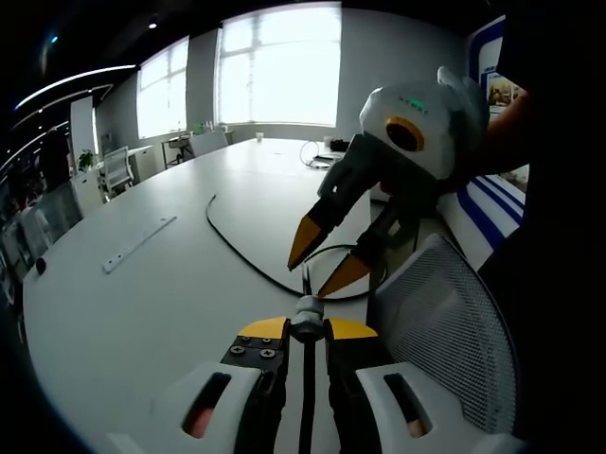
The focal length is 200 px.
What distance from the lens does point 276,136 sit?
96.00 inches

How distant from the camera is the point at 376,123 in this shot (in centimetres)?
11.4

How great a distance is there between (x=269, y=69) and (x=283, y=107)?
618 mm

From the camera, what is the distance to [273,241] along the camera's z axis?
46.3cm

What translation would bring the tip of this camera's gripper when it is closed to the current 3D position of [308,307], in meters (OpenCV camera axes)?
(-0.002, -0.007, 0.008)

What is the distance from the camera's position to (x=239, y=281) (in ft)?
1.155

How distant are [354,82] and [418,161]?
2.400 metres

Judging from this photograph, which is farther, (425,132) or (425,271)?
(425,271)

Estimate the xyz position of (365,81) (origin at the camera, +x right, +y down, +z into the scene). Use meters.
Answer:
(0.671, -1.677, 1.757)

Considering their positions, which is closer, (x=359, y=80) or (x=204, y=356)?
(x=204, y=356)

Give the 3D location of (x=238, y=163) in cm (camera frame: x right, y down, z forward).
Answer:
(-38.6, -37.6, 105.4)

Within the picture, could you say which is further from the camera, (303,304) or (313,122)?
(313,122)

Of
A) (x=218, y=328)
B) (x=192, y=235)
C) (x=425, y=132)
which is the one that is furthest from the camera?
(x=192, y=235)

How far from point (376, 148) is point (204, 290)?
1.147 ft

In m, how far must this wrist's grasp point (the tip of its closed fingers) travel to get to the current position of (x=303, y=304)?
0.015

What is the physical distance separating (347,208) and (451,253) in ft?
0.544

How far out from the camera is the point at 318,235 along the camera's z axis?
0.542 ft

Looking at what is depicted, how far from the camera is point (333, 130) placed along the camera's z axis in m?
2.203

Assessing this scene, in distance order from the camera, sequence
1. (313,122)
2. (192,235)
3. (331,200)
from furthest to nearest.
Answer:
(313,122) > (192,235) > (331,200)

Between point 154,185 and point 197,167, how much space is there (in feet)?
0.967

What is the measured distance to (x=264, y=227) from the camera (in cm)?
51.2

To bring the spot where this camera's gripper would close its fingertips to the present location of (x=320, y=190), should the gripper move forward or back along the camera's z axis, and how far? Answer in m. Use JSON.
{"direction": "forward", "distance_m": 0.053}

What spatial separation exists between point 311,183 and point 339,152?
0.770m

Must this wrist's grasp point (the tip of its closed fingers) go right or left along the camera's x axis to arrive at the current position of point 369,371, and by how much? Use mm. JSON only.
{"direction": "right", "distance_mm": 19}

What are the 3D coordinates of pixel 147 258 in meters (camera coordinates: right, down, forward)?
(-0.383, 0.071, 0.369)

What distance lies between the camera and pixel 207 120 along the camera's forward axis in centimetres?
254.2

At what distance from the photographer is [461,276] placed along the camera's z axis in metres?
0.183
